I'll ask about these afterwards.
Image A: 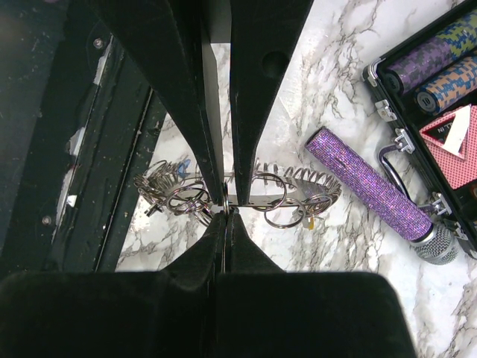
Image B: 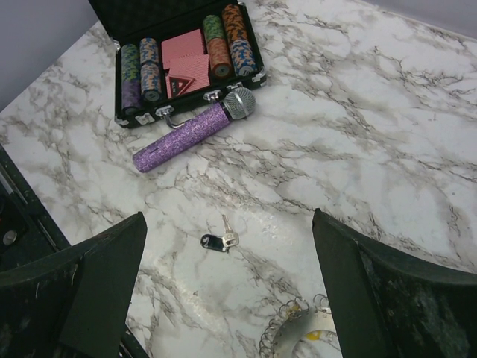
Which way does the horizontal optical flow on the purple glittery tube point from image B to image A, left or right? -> right
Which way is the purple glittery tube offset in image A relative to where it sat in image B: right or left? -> right
